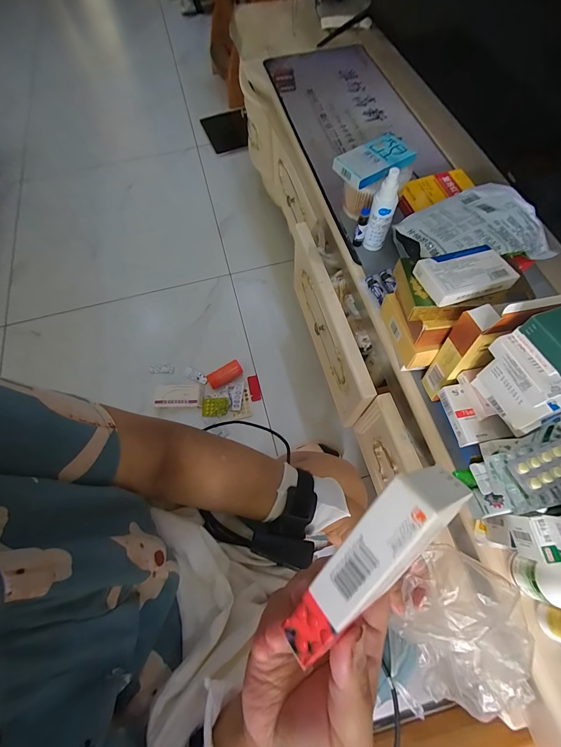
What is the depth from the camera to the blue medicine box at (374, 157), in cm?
55.0
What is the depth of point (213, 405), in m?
0.94
